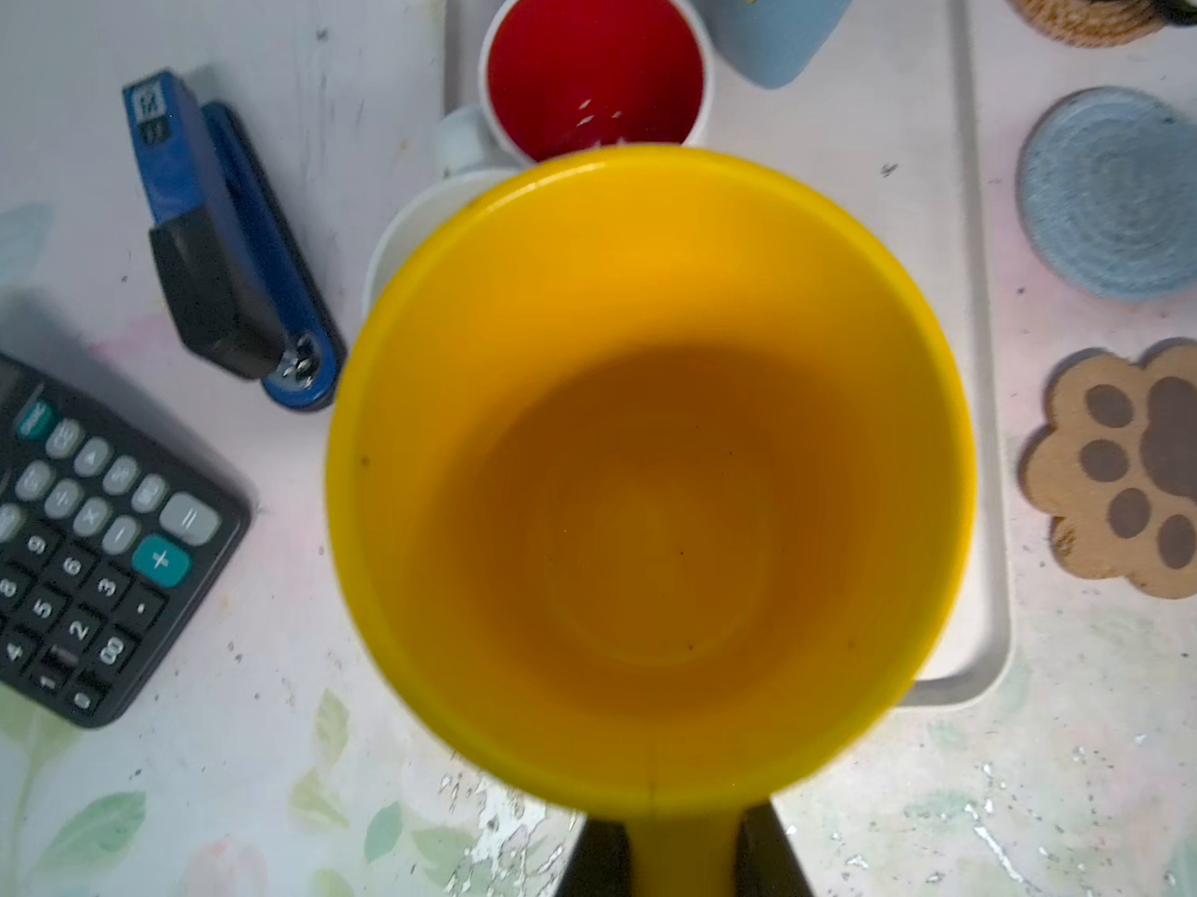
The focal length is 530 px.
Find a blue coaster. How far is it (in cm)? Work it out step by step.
Location: (1126, 209)
Opposite edges: (1068, 279), (1179, 113)
Size in pixels = sqrt((1179 - 1068)**2 + (279 - 113)**2) = 200 px
Physical size ~ 10.3 cm
Distance = focal length * physical size / size in pixels = 530 * 10.3 / 200 = 27.3 cm
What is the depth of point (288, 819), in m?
0.26
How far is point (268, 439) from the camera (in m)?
0.27
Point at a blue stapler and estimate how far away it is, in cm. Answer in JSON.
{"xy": [245, 301], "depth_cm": 22.0}
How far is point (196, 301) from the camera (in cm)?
21.5
